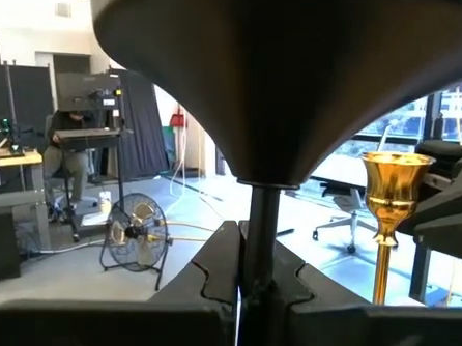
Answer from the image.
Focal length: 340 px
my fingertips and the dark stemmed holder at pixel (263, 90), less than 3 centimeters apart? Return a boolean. False
